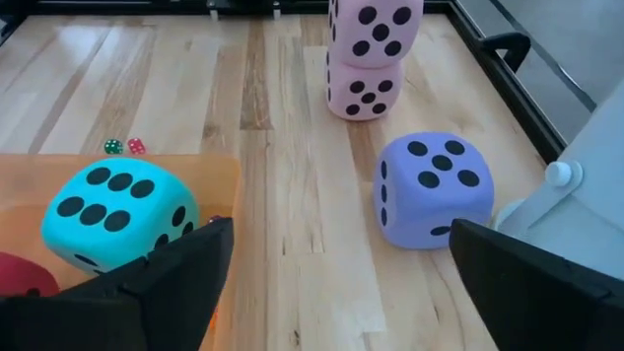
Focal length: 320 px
Prompt: How far from the camera would you say the purple die at pixel x=433, y=189 is? I need it in cm. No need to be exact. Tell me briefly.
Response: Somewhere near 25cm.

Prompt: Find how much deeper pixel x=339, y=16 is than pixel x=102, y=192 in this image. I need it in cm. No need to be exact. Answer in a sentence.
Response: Pixel x=339, y=16 is 7cm farther back.

Prompt: Is pixel x=580, y=32 more remote from the camera than pixel x=464, y=68?
Response: yes

Prompt: If I'm looking through this camera, how far away is pixel x=462, y=193? I need it in cm. No need to be exact. Tell me briefly.
Response: Depth: 24cm.

Prompt: How far off is pixel x=164, y=65 from whoever took this picture? I need it in cm. No need to be exact. Answer in a sentence.
Response: The depth is 47cm.

Prompt: How far does the camera sit from pixel x=21, y=107? I need it in cm. No need to be exact. Tell me briefly.
Response: Estimated at 40cm.

